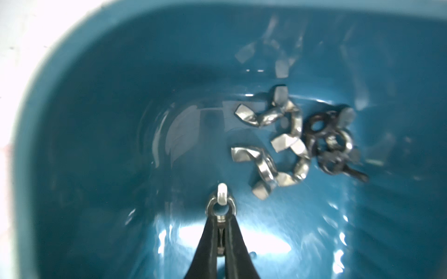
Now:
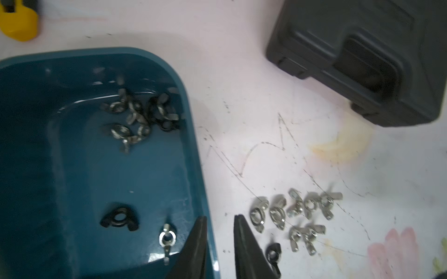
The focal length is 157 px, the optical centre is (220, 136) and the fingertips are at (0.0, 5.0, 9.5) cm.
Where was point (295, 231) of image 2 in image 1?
out of view
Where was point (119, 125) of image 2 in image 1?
[260, 150]
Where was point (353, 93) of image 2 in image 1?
out of view
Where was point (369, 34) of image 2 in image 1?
out of view
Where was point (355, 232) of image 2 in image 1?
out of view
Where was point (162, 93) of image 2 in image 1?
[345, 108]
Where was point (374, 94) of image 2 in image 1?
out of view
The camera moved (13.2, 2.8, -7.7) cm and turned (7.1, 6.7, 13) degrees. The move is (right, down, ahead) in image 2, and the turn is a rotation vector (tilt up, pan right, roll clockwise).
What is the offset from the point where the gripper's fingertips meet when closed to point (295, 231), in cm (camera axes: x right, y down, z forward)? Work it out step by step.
Same point in image 1: out of view, so can't triangulate
Estimated depth ≈ 21.8 cm
Right of the camera ≈ 10.3 cm
Down from the camera ≈ 12.4 cm
From the fingertips = (right, down, depth) − fingertips = (10.3, 12.4, 21.8) − (0.0, 5.0, 9.5) = (10.3, 7.4, 12.3) cm
Between the fingers? no
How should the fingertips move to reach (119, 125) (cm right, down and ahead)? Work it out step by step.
Same point in image 1: (260, 150)
Lens distortion: small
Corrected for the turn = (260, 150) rotated by (-7.1, -6.7, -13) degrees = (246, 162)
Disparity in x = 246 − 119 = 127 px
Pixels from centre = 246 − 220 = 26 px
Depth = (focal length × move right − pixels from centre × move ahead) / disparity = (157 × 13.2 − 26 × (-7.7)) / 127 = (2072.4 − (-200.2)) / 127 = 2272.6 / 127 = 17.9 cm
Right of the camera = (x − centre x) × depth / focal length = (119 − 220) × 17.9 / 157 = -11.5 cm
Down from the camera = (y − centre y) × depth / focal length = (125 − 136) × 17.9 / 157 = -1.3 cm
From the fingertips = (right, down, depth) − fingertips = (-11.5, -1.3, 17.9) − (0.0, 5.0, 9.5) = (-11.5, -6.3, 8.4) cm
Between the fingers? no
